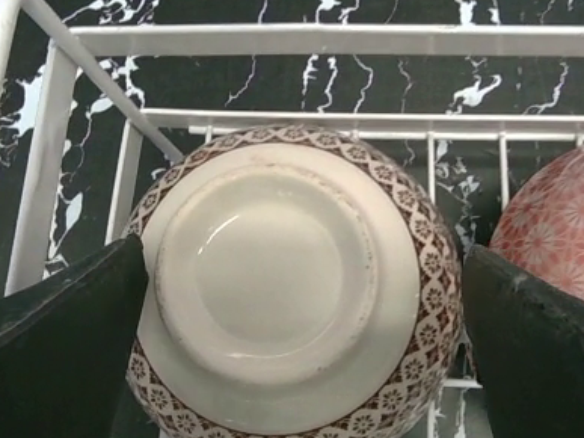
Measured from the fingertips, the bowl at pixel <304, 316> is 1.8 cm away.
